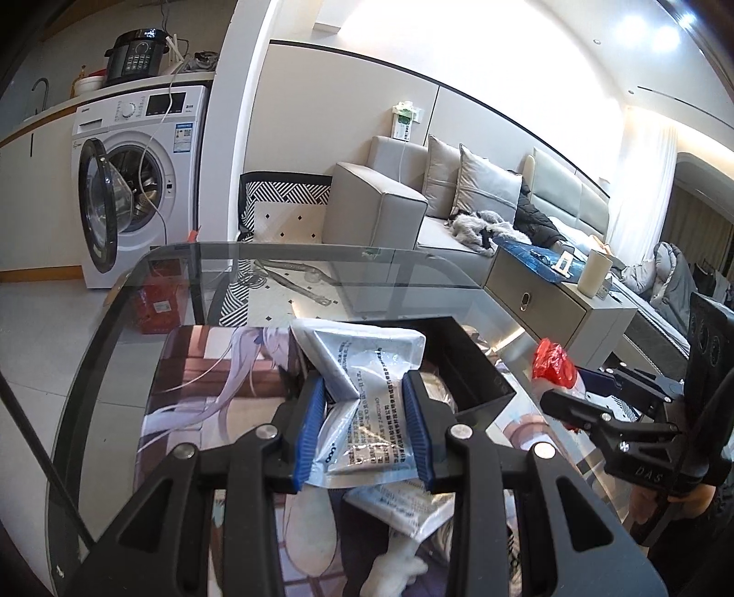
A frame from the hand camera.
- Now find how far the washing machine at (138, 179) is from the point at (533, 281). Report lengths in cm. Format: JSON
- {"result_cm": 144.2}
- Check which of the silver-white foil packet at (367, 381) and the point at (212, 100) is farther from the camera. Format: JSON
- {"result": "point at (212, 100)"}
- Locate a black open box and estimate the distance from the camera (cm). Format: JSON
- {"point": [477, 368], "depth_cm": 26.2}
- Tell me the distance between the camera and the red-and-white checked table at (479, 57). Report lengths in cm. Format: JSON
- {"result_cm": null}
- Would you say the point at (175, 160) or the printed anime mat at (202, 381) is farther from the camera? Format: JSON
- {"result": "point at (175, 160)"}
